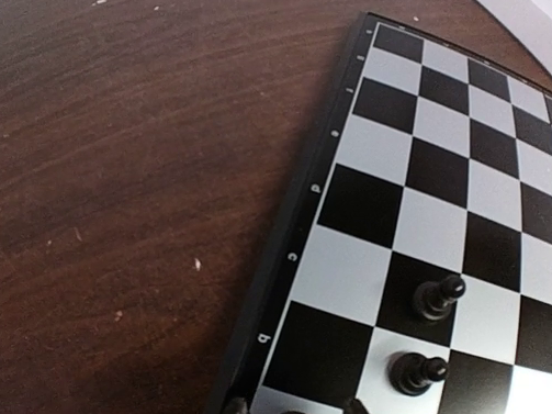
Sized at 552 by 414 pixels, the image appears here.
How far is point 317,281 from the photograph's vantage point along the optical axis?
0.428 feet

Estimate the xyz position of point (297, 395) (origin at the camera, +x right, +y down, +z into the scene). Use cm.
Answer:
(0.7, 6.2, 11.0)

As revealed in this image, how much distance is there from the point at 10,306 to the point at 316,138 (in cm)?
15.7

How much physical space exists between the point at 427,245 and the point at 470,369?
53 millimetres

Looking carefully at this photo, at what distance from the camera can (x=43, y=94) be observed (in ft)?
0.627

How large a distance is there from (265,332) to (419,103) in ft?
0.460

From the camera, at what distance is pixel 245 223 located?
158mm

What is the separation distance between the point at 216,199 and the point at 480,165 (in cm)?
12.9

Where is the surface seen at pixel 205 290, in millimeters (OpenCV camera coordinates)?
(-28, 33, 143)

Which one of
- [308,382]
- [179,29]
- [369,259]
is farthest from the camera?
[179,29]

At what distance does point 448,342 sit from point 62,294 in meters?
0.157

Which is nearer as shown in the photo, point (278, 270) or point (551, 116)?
point (278, 270)

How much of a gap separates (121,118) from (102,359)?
12.2 centimetres

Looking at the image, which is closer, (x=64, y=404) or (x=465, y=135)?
(x=64, y=404)

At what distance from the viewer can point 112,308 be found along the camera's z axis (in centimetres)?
13.6

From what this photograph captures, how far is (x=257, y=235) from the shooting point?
0.511ft

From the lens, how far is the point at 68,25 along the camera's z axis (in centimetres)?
22.8

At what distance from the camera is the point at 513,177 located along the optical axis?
16.3 cm

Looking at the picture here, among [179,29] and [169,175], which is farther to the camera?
[179,29]

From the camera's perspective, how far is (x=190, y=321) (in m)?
0.136

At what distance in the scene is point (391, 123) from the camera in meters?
0.171

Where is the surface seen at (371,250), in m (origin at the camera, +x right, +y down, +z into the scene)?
(0.037, 0.017, 0.138)

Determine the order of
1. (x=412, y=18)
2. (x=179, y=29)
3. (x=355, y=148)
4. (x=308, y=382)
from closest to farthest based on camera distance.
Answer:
(x=308, y=382), (x=355, y=148), (x=179, y=29), (x=412, y=18)
